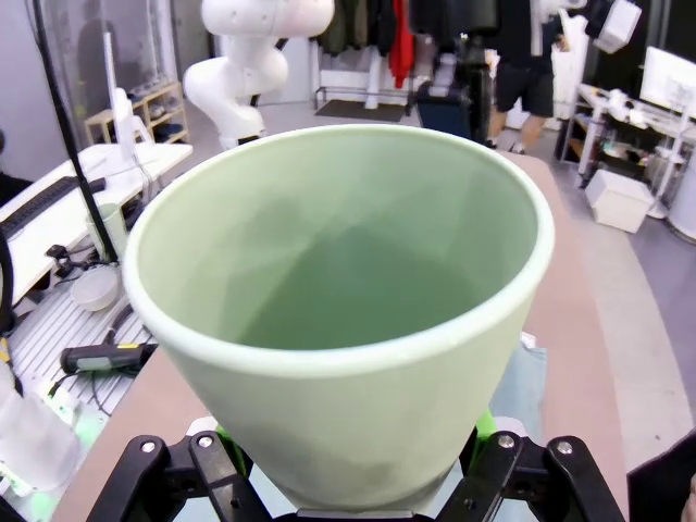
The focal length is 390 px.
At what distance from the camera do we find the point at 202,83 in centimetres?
77.4

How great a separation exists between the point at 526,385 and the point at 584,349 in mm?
132

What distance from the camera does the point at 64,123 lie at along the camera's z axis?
51.4cm

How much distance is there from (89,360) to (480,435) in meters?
0.686

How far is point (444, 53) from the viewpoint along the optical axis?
203mm

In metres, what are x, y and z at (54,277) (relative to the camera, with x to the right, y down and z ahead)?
(-0.724, 0.013, 0.775)

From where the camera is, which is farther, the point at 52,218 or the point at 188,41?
the point at 188,41

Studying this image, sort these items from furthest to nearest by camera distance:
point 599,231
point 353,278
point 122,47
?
point 122,47, point 599,231, point 353,278

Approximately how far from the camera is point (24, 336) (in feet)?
2.132

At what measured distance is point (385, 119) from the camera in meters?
3.793

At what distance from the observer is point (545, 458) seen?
8.8cm

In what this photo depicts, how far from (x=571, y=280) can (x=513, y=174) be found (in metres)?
0.600

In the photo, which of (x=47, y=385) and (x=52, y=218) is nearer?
(x=47, y=385)

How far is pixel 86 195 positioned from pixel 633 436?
190.4 cm

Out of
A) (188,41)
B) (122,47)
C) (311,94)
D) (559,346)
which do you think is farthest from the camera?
(311,94)

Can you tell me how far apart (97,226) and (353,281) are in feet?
2.395

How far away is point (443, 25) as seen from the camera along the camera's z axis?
191mm

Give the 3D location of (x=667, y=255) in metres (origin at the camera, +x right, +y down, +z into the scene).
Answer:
(2.210, -0.123, 2.131)

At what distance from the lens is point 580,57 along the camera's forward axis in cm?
332.2

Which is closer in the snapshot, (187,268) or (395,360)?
(395,360)

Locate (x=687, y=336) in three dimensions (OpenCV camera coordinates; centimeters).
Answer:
(182.9, 34.7, 156.2)

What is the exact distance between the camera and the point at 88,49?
7.691 ft

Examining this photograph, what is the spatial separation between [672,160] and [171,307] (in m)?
3.493
